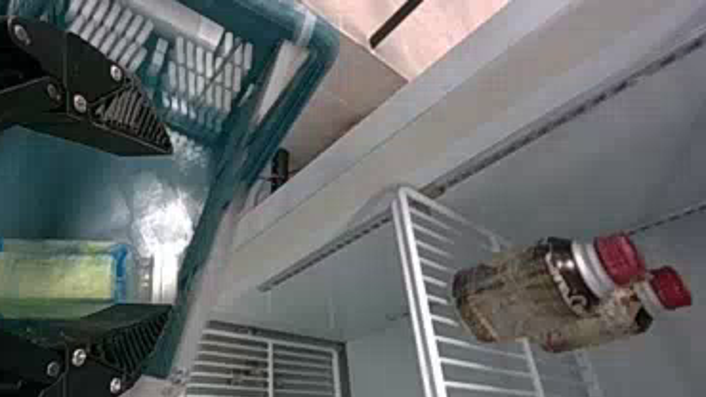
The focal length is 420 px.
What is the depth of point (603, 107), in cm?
31.8
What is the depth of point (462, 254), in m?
0.425
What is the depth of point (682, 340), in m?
0.464
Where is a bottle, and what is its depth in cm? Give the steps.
Location: (540, 285)
Endpoints: (537, 244), (563, 323)
Size in the image = sqrt((563 - 537)^2 + (323 - 244)^2) = 83 px
Real size ≈ 6.0 cm
Depth = focal length * real size / size in the image = 420 * 6.0 / 83 = 30.4 cm
